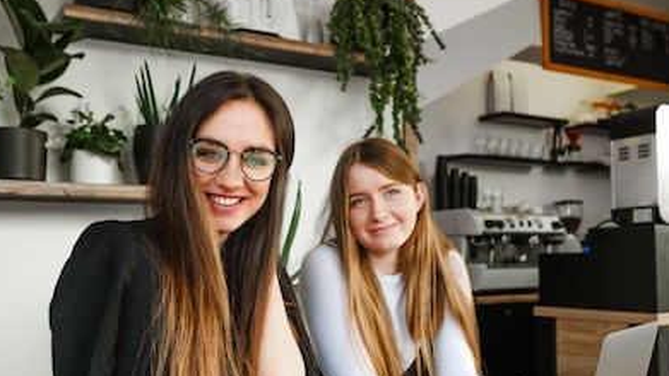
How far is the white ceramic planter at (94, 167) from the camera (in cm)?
250.0
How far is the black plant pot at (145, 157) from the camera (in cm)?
258.2
